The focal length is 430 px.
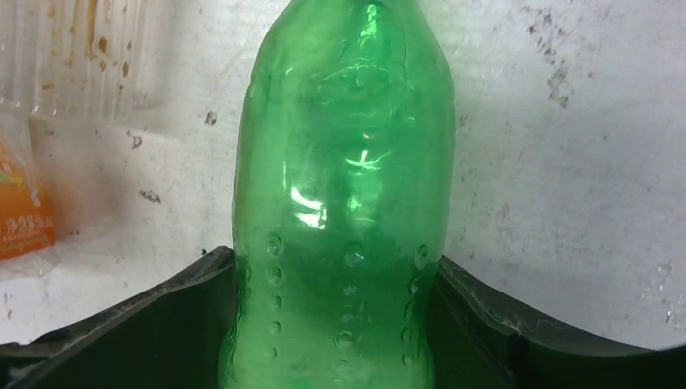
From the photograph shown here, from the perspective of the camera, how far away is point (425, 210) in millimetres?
110

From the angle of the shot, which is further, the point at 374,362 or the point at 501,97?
the point at 501,97

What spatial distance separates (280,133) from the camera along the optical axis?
0.104 metres

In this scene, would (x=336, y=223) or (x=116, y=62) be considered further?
(x=116, y=62)

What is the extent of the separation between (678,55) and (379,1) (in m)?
0.088

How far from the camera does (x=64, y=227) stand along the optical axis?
0.637 feet

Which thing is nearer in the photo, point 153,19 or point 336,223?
point 336,223

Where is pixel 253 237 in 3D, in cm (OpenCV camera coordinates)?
(-2.3, 1.1, 10.7)

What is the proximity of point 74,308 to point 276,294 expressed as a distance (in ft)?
0.499

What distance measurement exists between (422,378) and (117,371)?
0.254 ft

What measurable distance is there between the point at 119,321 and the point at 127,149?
0.117m

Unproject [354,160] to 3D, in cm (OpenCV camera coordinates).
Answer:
(0.3, -0.8, 10.3)

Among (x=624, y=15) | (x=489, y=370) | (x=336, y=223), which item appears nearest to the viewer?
(x=489, y=370)

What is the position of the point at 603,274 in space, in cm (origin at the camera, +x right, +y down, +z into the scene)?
(8.4, 2.6, 13.8)

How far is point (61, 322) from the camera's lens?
0.206 m

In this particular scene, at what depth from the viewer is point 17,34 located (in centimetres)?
12.6

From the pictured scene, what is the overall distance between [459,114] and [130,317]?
111mm

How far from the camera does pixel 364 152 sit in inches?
4.05

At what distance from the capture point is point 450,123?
0.120 metres

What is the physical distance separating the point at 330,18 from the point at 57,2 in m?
0.084

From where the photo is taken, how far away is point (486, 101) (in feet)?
0.452

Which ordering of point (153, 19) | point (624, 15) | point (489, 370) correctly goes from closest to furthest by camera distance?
1. point (489, 370)
2. point (624, 15)
3. point (153, 19)

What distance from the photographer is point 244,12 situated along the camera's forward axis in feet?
0.502
